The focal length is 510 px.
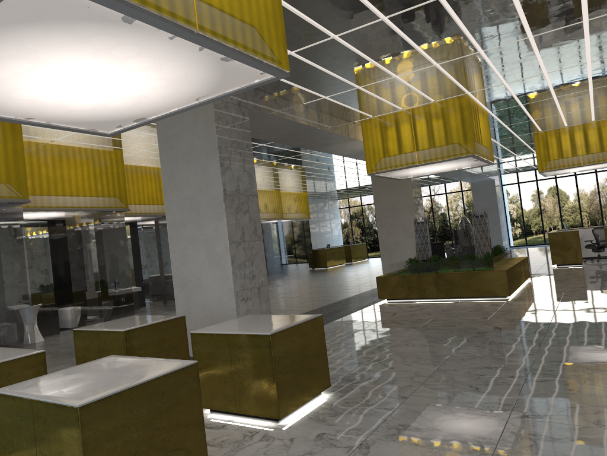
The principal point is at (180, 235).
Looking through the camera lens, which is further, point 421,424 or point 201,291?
point 201,291

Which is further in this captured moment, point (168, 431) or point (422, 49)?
point (422, 49)

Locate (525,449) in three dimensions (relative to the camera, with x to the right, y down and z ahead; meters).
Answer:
(3.36, 2.08, 4.94)

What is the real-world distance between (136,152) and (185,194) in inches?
276

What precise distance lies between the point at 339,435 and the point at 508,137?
22.3 meters

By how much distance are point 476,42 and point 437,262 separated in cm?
732

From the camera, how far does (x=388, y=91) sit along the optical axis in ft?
43.5

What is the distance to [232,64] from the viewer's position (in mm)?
5278

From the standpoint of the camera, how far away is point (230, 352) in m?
6.64

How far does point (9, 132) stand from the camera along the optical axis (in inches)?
470

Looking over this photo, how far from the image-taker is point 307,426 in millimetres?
6171

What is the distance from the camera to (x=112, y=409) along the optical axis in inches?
166

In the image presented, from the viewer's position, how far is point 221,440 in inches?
236

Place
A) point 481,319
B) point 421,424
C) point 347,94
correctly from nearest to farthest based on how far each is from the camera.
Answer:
point 421,424 < point 481,319 < point 347,94

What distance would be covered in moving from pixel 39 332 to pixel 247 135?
920 cm

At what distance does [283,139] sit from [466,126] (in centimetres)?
511

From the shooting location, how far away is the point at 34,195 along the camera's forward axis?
1413cm

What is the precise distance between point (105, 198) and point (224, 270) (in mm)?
6909

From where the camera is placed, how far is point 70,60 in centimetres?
474

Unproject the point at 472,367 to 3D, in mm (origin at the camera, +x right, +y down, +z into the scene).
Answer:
(4564, 2064, 7916)

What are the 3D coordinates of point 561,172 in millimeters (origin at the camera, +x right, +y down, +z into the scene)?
(17586, -2916, 23368)

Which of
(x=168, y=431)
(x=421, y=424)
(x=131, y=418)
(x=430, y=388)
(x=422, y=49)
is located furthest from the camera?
(x=422, y=49)

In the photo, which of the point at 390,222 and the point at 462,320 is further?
the point at 390,222
